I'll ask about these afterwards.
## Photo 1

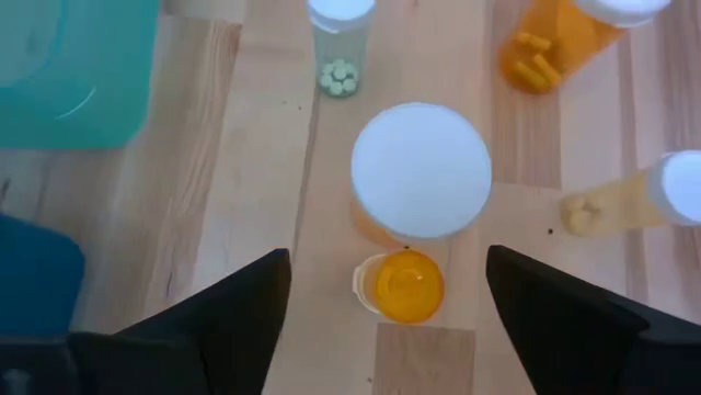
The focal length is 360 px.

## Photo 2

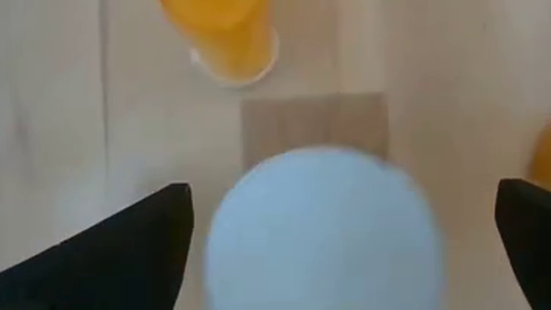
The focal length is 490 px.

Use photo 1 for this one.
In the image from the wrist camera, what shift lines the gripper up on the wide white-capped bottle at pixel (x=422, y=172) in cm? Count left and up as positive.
-1.1, +2.6
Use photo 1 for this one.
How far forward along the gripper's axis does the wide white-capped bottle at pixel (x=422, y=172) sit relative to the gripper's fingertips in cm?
1.1
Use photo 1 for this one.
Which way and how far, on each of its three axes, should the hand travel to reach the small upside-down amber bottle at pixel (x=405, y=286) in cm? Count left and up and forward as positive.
-0.6, -0.6, -0.4
